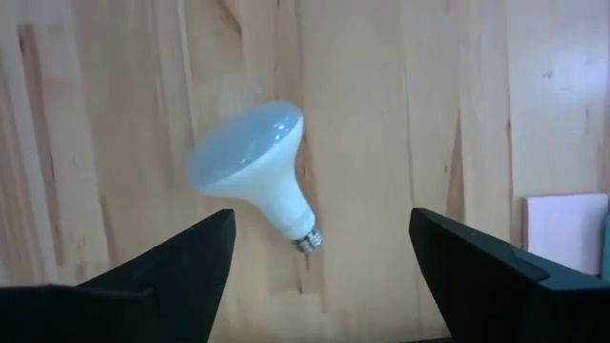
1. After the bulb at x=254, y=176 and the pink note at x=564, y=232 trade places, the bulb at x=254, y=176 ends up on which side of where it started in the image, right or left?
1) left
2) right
2)
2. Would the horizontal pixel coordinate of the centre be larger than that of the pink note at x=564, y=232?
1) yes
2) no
2)
